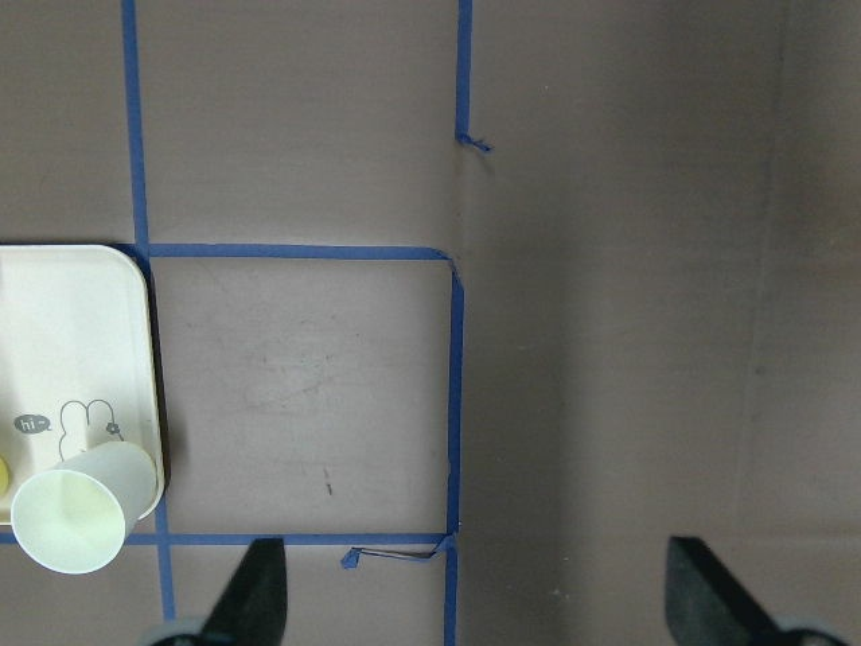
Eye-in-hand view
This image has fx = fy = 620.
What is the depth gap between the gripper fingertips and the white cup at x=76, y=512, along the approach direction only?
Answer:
303 millimetres.
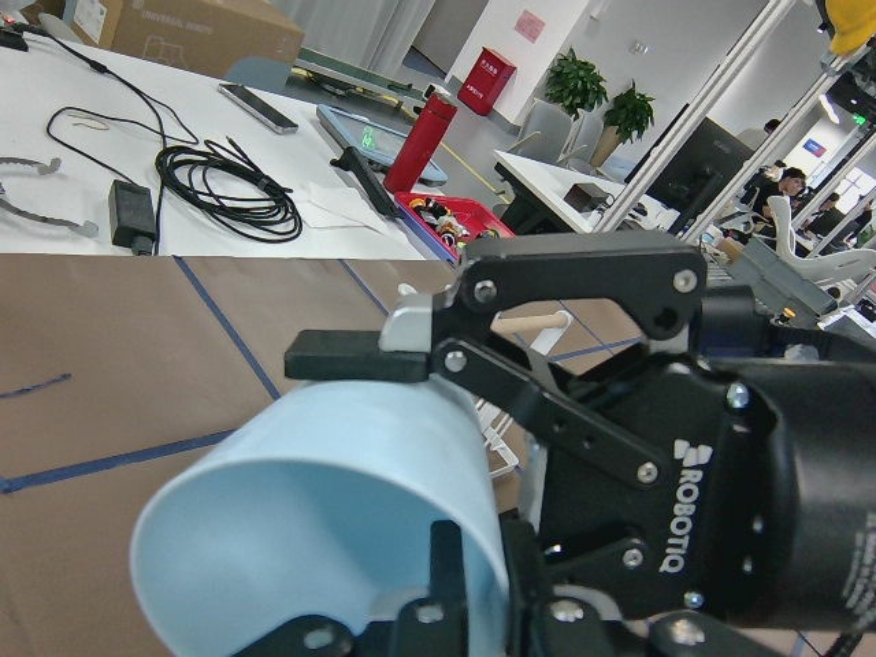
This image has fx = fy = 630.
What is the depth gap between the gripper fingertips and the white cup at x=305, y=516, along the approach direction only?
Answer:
29 millimetres.
